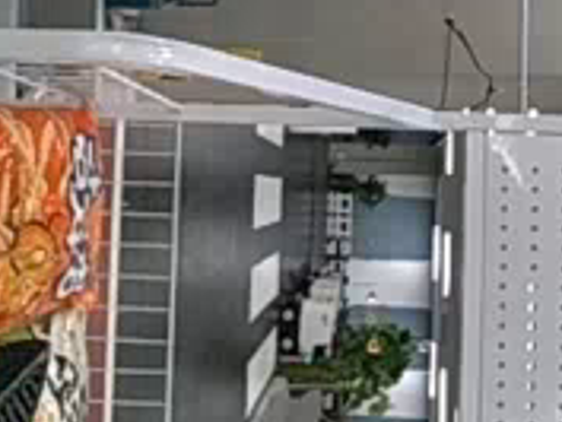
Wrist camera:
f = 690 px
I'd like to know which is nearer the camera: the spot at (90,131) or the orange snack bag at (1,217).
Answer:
orange snack bag at (1,217)
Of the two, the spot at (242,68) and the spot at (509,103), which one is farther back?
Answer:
spot at (509,103)
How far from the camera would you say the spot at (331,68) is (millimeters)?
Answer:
2208
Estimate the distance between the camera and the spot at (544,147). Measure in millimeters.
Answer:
561
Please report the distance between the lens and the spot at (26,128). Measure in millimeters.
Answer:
416
